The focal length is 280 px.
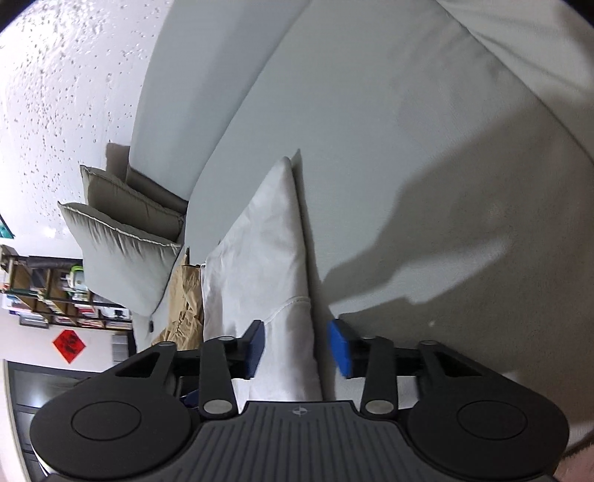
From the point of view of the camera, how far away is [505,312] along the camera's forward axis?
0.266 ft

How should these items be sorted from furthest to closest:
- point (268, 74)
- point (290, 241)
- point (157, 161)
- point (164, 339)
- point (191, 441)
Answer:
point (157, 161)
point (164, 339)
point (268, 74)
point (290, 241)
point (191, 441)

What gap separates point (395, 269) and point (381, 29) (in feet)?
0.67

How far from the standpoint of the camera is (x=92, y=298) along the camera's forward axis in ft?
5.50

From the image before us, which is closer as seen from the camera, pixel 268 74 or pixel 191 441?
pixel 191 441

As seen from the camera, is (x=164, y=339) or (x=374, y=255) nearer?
(x=374, y=255)

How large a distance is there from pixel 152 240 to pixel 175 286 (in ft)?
0.70

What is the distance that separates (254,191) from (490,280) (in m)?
0.30

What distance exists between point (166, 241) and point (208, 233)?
1.378 feet

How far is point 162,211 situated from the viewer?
85.0cm

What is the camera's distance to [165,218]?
851 mm

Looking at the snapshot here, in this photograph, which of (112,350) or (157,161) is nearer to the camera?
(157,161)

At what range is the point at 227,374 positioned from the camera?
7.0 centimetres

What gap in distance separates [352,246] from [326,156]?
8.5 cm

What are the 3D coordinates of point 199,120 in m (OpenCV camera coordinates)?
(-0.249, -0.338, 0.579)

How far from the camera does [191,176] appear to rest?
30.09 inches

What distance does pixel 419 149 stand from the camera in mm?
123

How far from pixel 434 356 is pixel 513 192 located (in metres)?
0.07

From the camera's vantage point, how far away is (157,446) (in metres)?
0.04

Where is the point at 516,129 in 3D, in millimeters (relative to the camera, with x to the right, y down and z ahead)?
(91, -55, 81)

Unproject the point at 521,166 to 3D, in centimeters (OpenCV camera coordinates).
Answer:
(8.8, -3.7, 8.0)

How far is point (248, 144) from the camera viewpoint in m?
0.40

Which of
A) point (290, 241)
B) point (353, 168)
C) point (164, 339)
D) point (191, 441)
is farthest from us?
point (164, 339)
